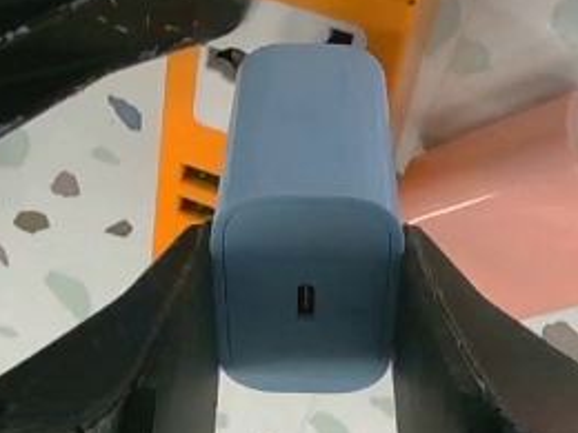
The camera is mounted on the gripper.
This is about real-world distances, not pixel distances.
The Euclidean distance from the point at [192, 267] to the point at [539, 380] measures 54 millimetres.
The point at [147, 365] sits 88 millimetres from the camera.
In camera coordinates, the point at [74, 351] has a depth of 93 millimetres.
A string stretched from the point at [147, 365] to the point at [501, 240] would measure 114 millimetres.
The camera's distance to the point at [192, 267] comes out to 121 millimetres.
